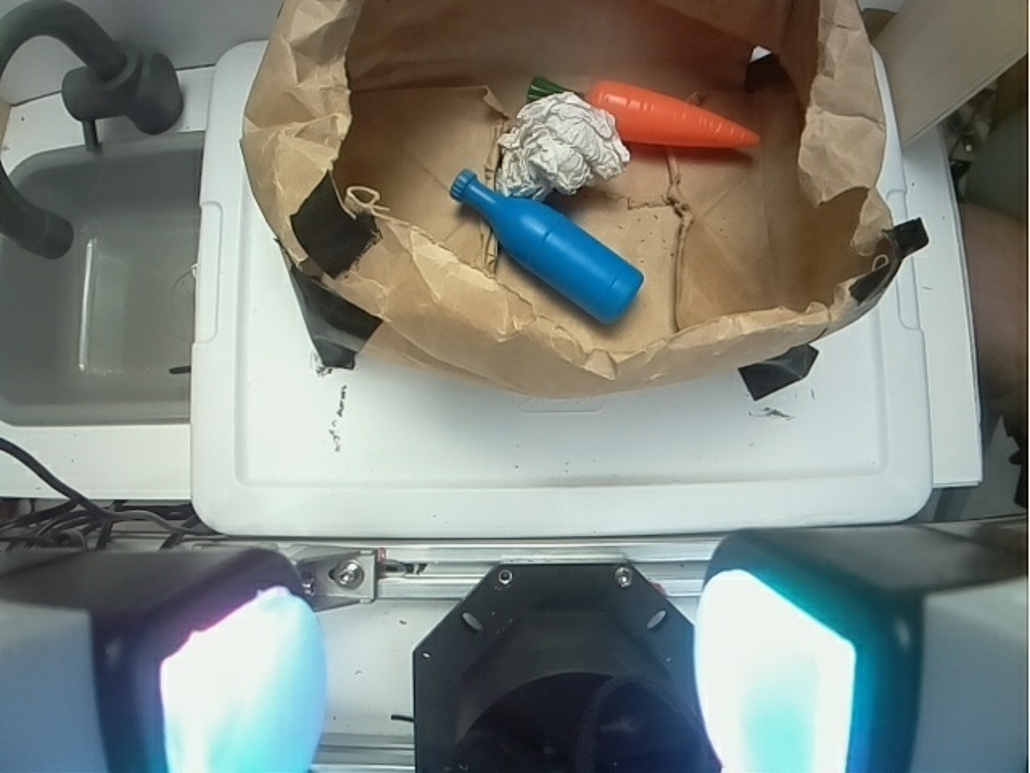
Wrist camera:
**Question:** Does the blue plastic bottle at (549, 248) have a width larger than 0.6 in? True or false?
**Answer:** True

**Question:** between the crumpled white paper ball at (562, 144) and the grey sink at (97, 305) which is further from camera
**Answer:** The grey sink

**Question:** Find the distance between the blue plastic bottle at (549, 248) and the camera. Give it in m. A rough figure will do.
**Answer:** Approximately 0.27 m

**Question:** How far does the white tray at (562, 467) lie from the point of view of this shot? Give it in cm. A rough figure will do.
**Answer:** Approximately 29 cm

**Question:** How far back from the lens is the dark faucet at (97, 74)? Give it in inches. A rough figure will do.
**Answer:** Approximately 11 in

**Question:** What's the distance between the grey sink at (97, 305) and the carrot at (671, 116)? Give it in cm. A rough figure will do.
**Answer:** Approximately 37 cm

